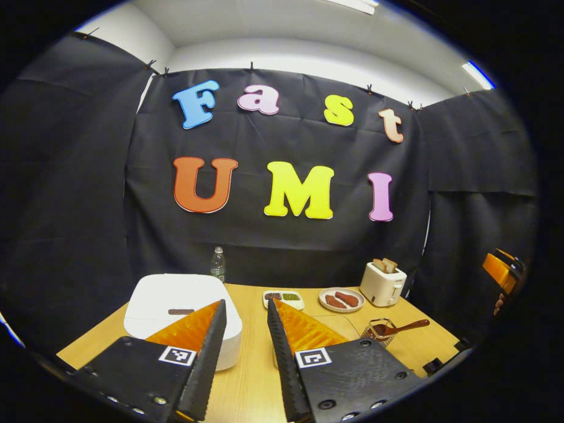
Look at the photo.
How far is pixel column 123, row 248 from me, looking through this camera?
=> 70 centimetres.
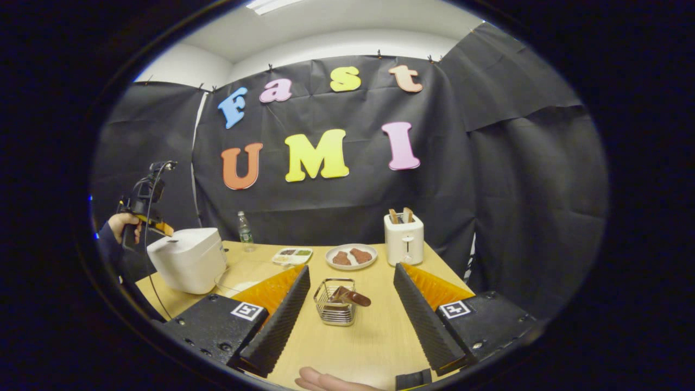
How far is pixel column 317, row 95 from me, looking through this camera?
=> 89 centimetres.
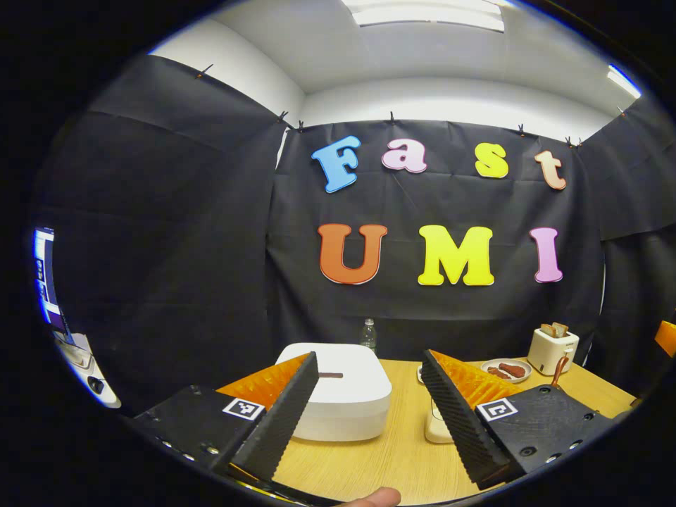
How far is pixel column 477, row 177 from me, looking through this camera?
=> 85 centimetres.
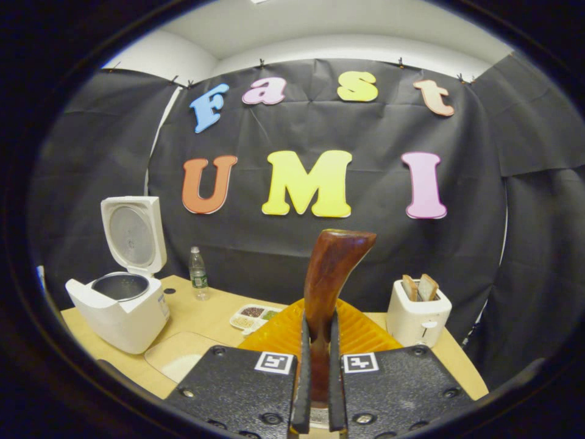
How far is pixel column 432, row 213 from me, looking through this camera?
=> 60 centimetres.
